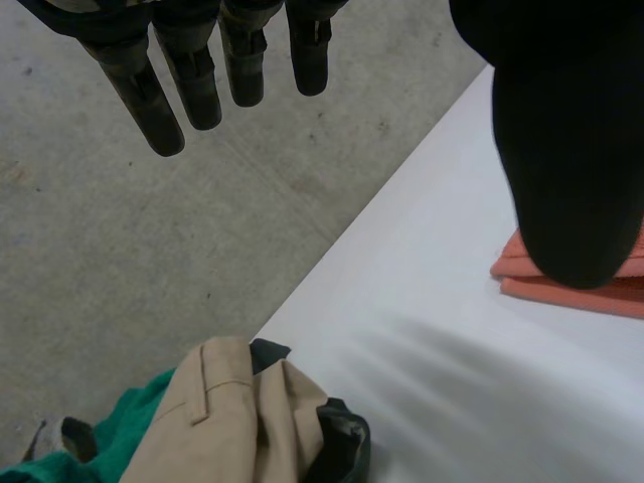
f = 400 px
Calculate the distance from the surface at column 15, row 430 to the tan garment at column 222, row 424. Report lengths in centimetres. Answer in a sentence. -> Measured in 3D, the distance from the surface at column 15, row 430 to the tan garment at column 222, row 424 is 50.9 centimetres.
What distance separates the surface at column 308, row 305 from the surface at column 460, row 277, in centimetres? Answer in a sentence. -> As the crow flies, the surface at column 308, row 305 to the surface at column 460, row 277 is 27.0 centimetres.
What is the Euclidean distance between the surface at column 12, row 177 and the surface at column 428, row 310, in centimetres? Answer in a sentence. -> Going straight from the surface at column 12, row 177 to the surface at column 428, row 310 covers 56.7 centimetres.
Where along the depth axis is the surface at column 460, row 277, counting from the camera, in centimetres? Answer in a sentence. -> The surface at column 460, row 277 is at a depth of 33.3 centimetres.
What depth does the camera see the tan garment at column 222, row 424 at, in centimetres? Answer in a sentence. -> The depth of the tan garment at column 222, row 424 is 22.7 centimetres.
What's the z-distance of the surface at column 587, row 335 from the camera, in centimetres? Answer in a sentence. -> Relative to the camera, the surface at column 587, row 335 sits at a depth of 21.1 centimetres.
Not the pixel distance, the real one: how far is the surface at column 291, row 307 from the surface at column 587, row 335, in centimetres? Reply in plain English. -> Straight-line distance, the surface at column 291, row 307 to the surface at column 587, row 335: 45.0 centimetres.
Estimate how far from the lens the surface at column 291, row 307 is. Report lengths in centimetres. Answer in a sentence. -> The distance between the camera and the surface at column 291, row 307 comes out to 61.5 centimetres.
